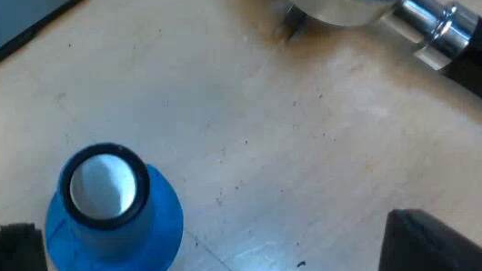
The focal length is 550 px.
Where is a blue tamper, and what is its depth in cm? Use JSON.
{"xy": [115, 213], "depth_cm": 14.6}
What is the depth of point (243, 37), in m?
0.246
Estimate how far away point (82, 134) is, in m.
0.224
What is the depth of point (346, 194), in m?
0.226
